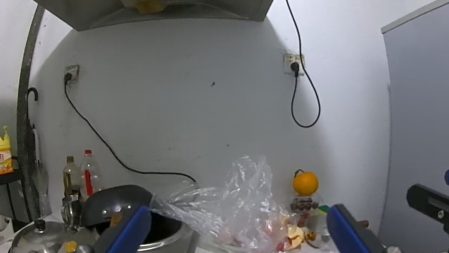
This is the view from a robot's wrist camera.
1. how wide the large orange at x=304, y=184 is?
0.095 m
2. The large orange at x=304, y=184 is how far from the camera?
0.732 m
